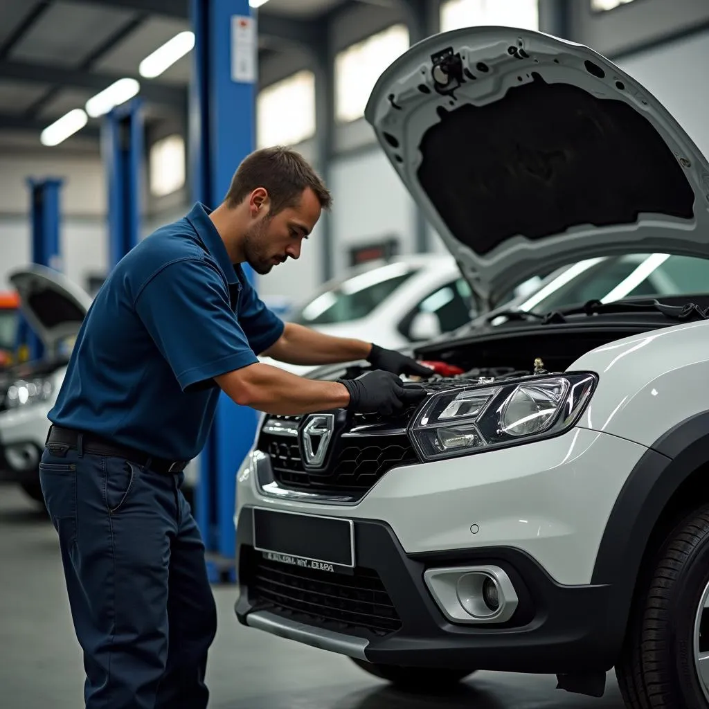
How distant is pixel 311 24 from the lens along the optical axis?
16.5m

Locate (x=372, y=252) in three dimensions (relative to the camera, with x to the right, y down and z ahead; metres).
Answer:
(0.28, -1.54, 15.99)

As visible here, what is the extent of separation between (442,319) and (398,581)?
3.96 metres

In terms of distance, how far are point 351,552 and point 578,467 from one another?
57 cm

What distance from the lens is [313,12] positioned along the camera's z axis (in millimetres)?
16250

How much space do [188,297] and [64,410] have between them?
41 cm

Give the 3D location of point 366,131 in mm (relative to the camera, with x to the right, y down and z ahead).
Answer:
(180, -3299, 15703)

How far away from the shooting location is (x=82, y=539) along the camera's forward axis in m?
2.34

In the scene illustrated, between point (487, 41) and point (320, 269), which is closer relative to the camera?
point (487, 41)

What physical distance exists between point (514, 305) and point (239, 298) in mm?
1238

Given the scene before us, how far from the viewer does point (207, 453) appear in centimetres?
502

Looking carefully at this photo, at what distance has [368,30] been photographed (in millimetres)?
15406

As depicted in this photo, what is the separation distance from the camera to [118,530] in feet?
7.63

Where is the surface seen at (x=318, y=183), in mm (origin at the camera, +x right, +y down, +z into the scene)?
(-87, -417, 2580)

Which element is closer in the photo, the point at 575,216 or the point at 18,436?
the point at 575,216

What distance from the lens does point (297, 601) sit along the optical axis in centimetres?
273

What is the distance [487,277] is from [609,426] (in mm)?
1525

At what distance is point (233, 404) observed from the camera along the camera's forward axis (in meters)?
4.86

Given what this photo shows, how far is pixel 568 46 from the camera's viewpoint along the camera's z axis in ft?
8.86

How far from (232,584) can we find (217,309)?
2.80 metres

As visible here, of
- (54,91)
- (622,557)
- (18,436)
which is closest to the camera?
(622,557)

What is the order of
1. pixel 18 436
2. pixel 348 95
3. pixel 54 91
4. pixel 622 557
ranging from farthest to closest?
pixel 54 91, pixel 348 95, pixel 18 436, pixel 622 557
